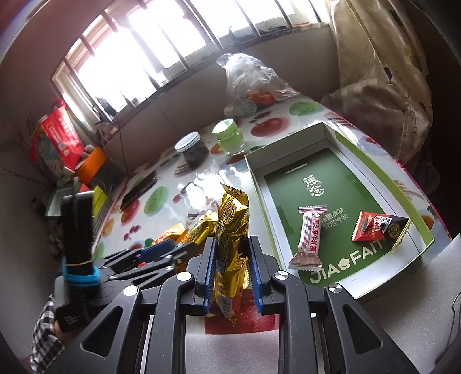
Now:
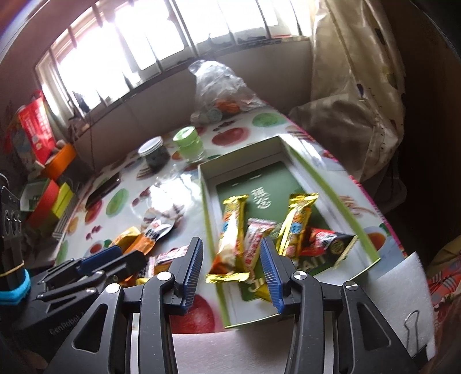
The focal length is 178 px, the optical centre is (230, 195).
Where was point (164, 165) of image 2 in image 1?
[203, 160]
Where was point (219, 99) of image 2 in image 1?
[252, 91]
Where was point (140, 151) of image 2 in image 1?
[176, 147]
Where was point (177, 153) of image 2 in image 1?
[217, 147]
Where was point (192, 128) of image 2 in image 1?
[231, 120]
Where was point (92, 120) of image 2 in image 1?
[120, 122]
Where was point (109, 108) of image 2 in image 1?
[138, 109]
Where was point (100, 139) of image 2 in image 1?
[131, 140]
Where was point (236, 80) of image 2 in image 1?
[267, 70]
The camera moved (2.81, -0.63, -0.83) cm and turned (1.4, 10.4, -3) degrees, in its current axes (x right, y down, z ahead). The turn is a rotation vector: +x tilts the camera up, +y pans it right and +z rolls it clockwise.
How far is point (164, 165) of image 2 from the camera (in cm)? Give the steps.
In image 1: (203, 160)
Lens distortion: small
Corrected for the turn = (203, 160) rotated by (-1.4, -10.4, 3) degrees = (171, 161)
Disparity in x = 171 - 164 = 7 px, too small to triangulate
Depth ≈ 42.0 cm
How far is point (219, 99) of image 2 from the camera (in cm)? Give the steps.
In image 1: (252, 91)
Lens distortion: too large to triangulate
Depth ≈ 45.9 cm
